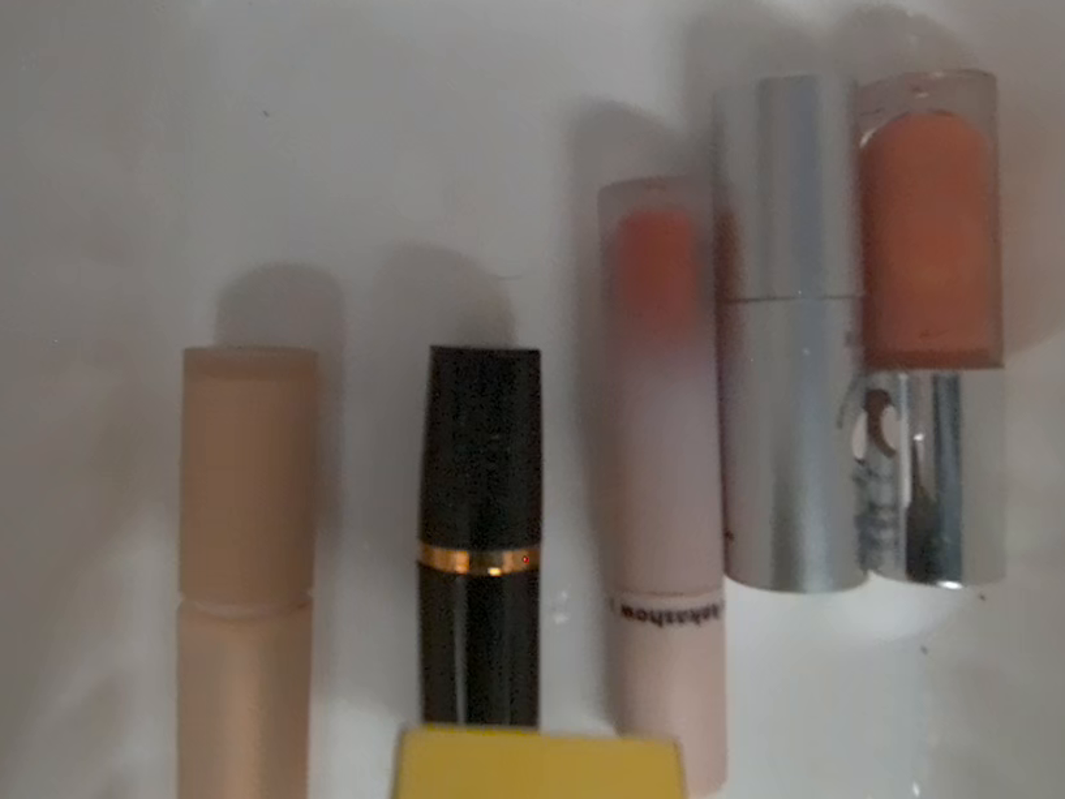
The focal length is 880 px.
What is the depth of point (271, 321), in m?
0.148
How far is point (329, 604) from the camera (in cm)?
15.0
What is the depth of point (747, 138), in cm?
13.6
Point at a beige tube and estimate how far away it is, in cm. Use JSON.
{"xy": [240, 558], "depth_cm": 13.0}
